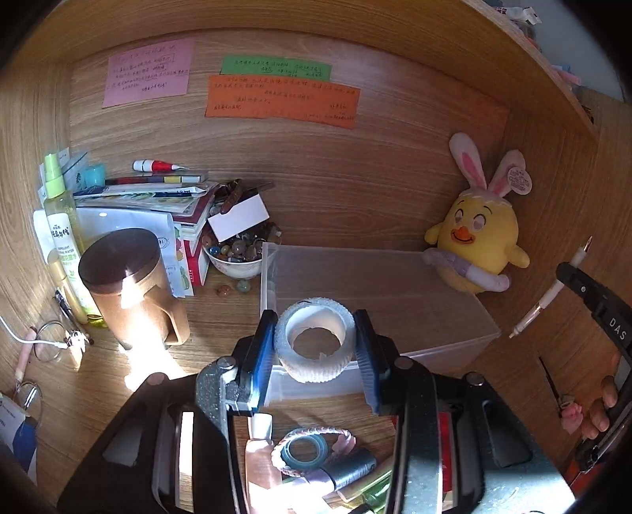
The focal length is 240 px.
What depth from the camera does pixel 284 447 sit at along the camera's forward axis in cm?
15.0

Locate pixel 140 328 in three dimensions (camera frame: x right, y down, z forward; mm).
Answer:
(-166, 68, 178)

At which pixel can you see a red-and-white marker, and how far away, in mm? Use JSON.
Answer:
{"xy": [158, 165], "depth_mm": 270}

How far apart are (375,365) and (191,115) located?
0.350 m

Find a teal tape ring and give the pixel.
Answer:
(306, 451)

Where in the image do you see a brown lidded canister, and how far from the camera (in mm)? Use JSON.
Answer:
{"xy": [130, 289], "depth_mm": 154}

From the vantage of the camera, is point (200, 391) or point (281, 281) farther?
point (281, 281)

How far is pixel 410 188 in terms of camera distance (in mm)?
390

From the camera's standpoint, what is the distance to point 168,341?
20.2 centimetres

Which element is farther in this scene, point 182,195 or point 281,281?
point 281,281

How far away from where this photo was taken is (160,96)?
0.227 metres

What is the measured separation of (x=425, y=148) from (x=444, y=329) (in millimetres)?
287

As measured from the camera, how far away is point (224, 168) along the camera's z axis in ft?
1.037

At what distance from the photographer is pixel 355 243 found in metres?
0.431

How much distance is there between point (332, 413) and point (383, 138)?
368mm

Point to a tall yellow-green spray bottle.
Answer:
(65, 245)

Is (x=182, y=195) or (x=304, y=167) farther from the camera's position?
(x=304, y=167)

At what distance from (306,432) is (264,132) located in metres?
0.349

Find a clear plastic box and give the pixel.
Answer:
(454,316)

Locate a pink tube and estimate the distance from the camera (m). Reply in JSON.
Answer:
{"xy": [259, 459], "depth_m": 0.143}

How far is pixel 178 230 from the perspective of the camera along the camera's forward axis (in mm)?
239

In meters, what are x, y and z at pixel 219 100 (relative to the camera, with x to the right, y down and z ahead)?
(-0.130, -0.208, 0.257)

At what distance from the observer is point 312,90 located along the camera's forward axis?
274mm
